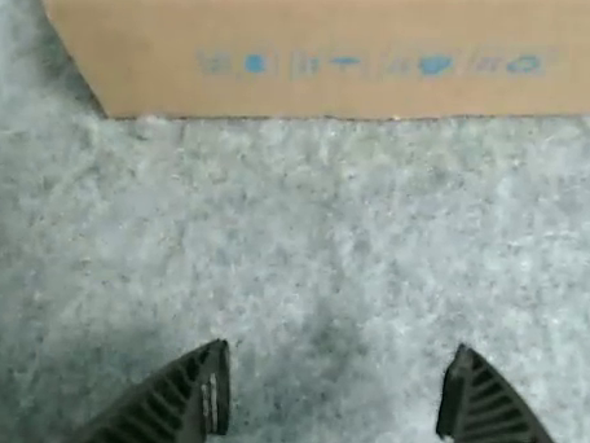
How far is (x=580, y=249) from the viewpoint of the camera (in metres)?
0.15

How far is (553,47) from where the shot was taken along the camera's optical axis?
14.3 cm

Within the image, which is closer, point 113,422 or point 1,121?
point 113,422

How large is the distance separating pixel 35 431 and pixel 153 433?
63 mm

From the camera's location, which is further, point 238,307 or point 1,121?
point 1,121

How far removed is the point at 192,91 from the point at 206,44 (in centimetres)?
1.9

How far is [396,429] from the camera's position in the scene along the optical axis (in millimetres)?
139

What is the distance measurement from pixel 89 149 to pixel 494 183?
115mm

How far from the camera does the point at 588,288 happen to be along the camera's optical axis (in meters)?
0.15

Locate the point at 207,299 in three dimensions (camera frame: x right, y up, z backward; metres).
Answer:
(-0.023, -0.021, -0.152)

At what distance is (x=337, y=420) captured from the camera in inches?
5.52

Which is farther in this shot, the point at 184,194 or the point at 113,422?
the point at 184,194

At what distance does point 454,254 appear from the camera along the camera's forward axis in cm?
15.5

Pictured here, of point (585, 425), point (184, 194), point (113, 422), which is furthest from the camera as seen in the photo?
point (184, 194)

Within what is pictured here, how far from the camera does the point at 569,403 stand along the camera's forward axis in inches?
5.54

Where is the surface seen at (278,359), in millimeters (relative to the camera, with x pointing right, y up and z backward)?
(-4, -35, -146)

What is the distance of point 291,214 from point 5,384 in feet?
0.28

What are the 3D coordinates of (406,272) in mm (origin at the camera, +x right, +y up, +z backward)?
(29, -13, -153)

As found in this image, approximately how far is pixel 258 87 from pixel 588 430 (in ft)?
0.38

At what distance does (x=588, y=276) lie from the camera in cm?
15.2

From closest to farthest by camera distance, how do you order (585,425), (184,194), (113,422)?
(113,422), (585,425), (184,194)

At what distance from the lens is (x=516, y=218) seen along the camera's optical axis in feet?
0.52
